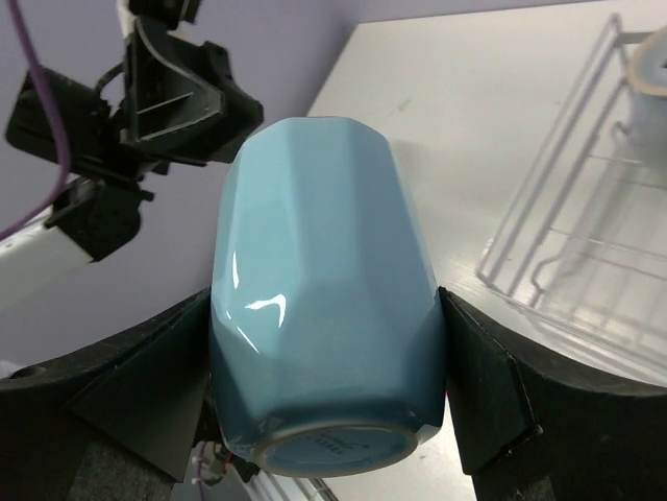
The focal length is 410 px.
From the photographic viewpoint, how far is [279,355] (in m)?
0.102

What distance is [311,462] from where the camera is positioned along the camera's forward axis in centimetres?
12.0

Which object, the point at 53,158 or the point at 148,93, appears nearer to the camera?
the point at 148,93

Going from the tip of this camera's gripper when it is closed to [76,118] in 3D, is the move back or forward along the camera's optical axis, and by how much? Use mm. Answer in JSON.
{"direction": "forward", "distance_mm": 183}

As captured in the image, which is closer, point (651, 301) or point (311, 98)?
point (651, 301)

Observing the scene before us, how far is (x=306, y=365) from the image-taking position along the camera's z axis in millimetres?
101

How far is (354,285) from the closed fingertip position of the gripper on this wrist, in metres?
0.041

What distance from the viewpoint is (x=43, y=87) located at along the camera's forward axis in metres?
0.310

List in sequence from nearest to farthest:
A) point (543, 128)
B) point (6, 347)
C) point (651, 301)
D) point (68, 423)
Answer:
point (68, 423) < point (651, 301) < point (543, 128) < point (6, 347)

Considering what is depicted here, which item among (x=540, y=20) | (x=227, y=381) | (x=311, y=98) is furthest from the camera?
(x=311, y=98)

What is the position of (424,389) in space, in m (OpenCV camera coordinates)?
(0.022, 0.037, 0.107)

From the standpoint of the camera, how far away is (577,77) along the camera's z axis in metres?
0.490

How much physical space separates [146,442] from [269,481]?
1.816ft

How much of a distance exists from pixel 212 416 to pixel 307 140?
1.874ft

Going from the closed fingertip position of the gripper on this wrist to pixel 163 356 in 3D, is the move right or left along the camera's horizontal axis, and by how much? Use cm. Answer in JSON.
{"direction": "left", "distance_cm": 4.0}

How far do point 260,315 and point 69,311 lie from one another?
0.791 m

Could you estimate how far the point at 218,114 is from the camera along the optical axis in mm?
257

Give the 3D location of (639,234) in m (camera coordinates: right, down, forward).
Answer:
(0.288, -0.014, 0.391)

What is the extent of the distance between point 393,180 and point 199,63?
25.8cm

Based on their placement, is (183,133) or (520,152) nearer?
(183,133)

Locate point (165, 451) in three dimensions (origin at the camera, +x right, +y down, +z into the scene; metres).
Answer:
(-0.046, 0.053, 0.105)

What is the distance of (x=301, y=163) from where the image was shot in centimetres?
13.6

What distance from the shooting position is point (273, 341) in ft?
0.338

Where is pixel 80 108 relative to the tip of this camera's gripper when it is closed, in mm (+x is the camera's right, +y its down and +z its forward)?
(-210, -134, 185)

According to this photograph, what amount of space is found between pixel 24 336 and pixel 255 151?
2.573 feet

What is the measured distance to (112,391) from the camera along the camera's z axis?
0.269ft

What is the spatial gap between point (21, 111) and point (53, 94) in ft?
0.086
